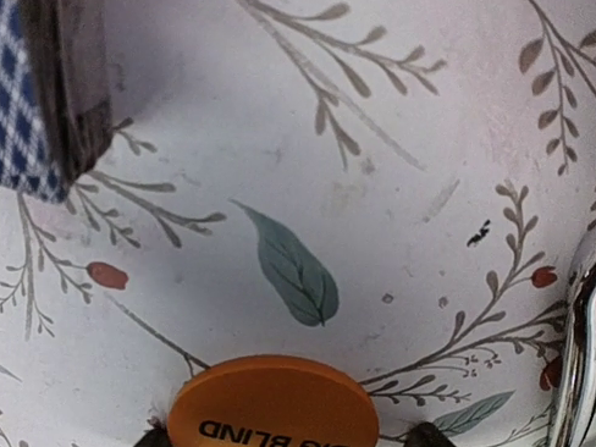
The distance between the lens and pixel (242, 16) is 56 mm.
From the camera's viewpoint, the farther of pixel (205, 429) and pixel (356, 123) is pixel (205, 429).
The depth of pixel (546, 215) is 70 mm.
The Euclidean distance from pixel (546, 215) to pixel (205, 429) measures 84 mm.
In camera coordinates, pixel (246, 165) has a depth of 65 mm.
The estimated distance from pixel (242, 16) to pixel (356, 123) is 24 mm.
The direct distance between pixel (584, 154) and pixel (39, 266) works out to 107 mm.
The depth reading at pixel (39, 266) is 70 mm.
